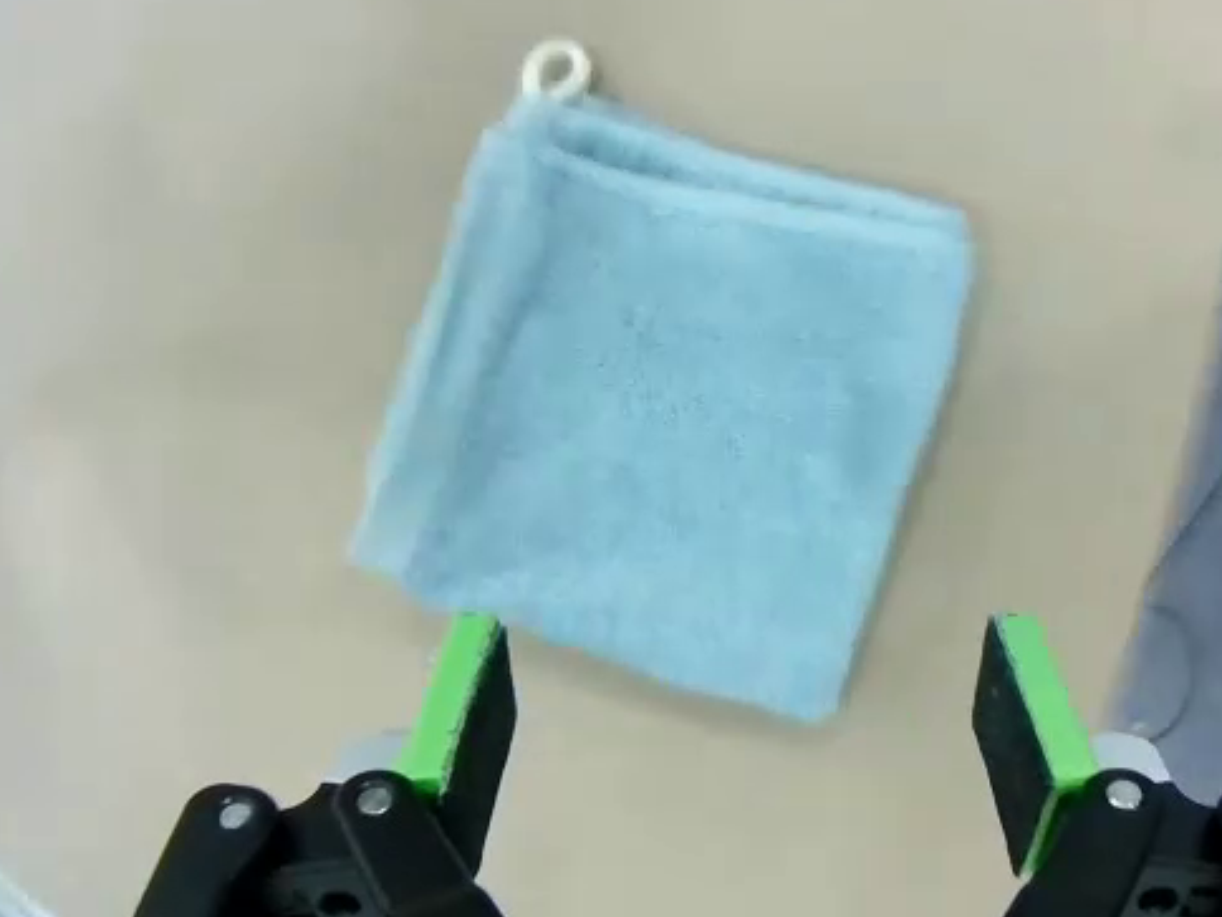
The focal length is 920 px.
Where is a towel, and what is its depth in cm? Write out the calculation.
Location: (667, 405)
Opposite edges: (583, 650), (747, 159)
Size in the image = √((747 − 583)² + (650 − 159)²) = 518 px
Real size ≈ 17.3 cm
Depth = focal length × real size ÷ size in the image = 920 × 17.3 ÷ 518 = 30.7 cm
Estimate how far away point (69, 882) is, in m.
0.317
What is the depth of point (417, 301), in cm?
33.1
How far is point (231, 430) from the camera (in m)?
0.333
